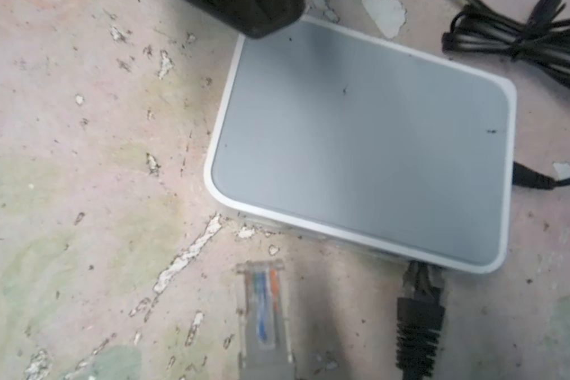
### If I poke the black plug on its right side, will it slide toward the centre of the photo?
yes

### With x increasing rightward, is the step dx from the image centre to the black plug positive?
yes

